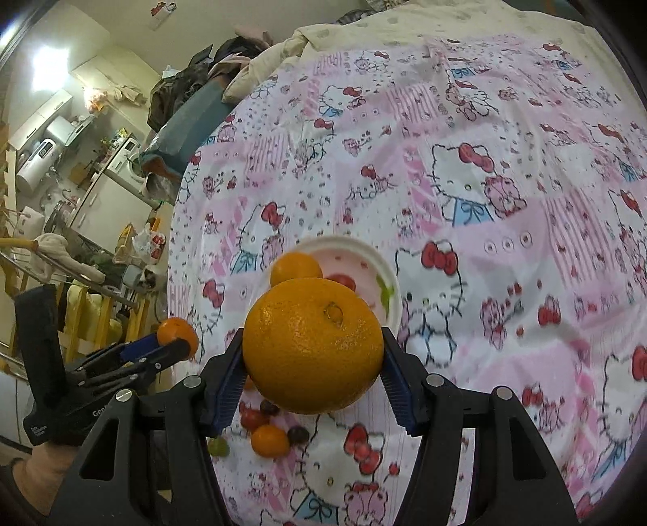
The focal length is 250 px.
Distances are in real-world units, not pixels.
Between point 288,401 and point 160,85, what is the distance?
3.568 feet

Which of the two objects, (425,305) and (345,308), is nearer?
(345,308)

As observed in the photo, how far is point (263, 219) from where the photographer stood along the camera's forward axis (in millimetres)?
402

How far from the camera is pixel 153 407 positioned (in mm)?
63

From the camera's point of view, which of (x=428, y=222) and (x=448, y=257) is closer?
(x=448, y=257)

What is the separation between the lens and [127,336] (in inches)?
48.19

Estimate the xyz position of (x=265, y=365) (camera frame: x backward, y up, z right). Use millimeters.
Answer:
(-88, -36, -18)

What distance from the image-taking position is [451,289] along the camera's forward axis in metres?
0.219

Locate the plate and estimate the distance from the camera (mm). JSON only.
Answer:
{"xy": [390, 301], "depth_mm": 241}

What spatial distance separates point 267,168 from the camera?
0.465 m

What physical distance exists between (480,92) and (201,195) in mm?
588

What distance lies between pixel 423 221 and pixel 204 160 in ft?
1.550

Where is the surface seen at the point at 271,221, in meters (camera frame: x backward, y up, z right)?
(-0.394, 0.077, -0.069)

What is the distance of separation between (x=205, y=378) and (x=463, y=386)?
214mm

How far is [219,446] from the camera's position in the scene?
24.7cm

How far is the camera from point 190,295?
412 millimetres

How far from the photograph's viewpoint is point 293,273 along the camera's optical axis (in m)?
0.281
